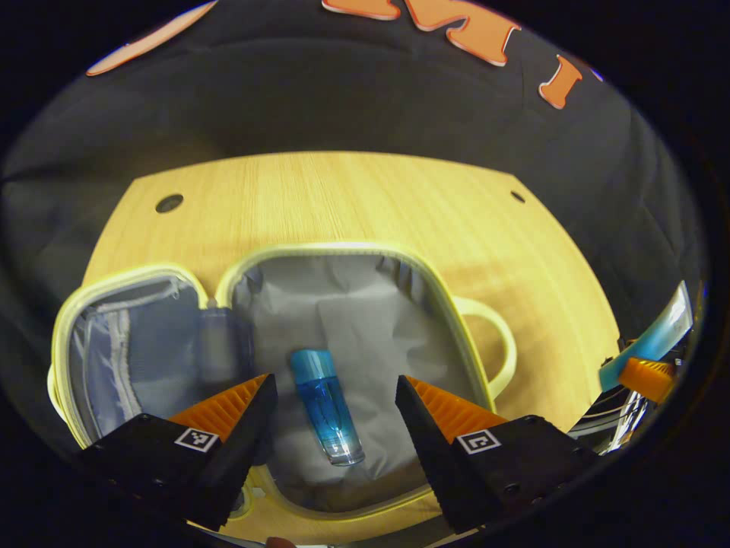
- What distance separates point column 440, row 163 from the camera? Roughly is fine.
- About 56 centimetres from the camera.
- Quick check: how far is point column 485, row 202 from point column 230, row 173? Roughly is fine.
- Somewhere around 58 centimetres.
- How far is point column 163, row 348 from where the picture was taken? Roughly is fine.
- 18 centimetres from the camera.
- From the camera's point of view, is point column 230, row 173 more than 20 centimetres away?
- yes
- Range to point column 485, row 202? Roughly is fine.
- Depth: 52 centimetres.
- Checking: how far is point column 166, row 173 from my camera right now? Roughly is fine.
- I'd say 36 centimetres.
